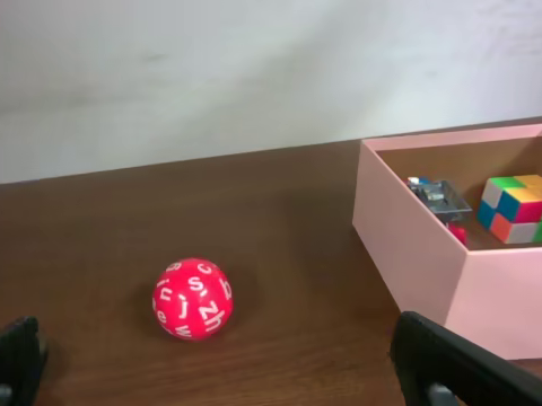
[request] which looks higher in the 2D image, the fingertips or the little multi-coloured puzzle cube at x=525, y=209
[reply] In the 2D image, the little multi-coloured puzzle cube at x=525, y=209 appears higher than the fingertips.
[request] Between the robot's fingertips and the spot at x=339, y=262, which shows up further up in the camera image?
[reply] The spot at x=339, y=262 is further up in the camera image.
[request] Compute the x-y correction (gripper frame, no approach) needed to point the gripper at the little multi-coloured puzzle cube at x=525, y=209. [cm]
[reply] It's 28.6 cm right and 8.2 cm down in the gripper's frame.
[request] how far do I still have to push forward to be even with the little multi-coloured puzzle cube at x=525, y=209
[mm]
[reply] 235 mm or so.
